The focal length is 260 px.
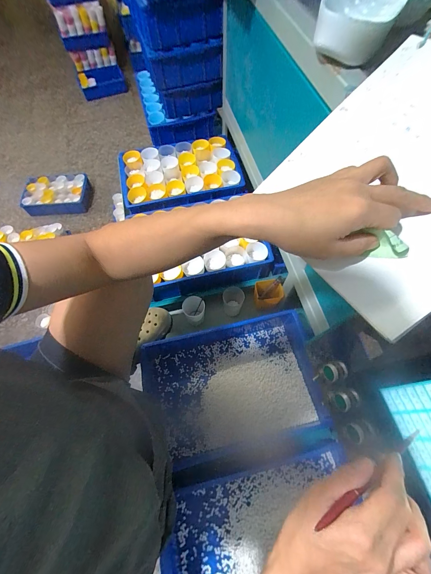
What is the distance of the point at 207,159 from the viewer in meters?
0.908

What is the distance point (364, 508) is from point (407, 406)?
13.8cm

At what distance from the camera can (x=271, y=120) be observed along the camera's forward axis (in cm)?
73.0

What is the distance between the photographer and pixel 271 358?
0.703 metres

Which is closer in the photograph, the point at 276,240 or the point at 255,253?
the point at 276,240

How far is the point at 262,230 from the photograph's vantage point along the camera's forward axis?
0.746 ft

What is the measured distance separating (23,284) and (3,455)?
0.143 meters

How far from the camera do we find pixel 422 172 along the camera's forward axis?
27.3cm

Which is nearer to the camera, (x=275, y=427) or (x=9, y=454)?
(x=9, y=454)

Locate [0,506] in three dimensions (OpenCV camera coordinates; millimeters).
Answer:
(-141, 144, 170)

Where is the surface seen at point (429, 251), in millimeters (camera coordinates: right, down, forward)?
(209, -35, 253)

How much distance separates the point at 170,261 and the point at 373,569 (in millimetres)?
326

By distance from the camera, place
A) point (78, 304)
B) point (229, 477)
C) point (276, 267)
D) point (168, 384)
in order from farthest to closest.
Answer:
point (276, 267) > point (168, 384) > point (229, 477) > point (78, 304)

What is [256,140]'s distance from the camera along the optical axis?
840mm

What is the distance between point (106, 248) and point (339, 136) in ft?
1.023

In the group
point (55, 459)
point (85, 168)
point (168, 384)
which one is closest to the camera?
point (55, 459)

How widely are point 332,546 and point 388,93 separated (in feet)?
1.534

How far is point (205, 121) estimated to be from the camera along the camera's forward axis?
1025mm

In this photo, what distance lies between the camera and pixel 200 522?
1.800 ft

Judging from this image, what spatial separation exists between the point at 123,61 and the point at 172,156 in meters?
1.866

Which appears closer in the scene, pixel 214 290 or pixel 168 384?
pixel 168 384

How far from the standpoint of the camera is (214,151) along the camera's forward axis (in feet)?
3.022

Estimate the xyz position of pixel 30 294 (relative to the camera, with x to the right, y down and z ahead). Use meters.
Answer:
(-0.189, 0.008, 0.265)
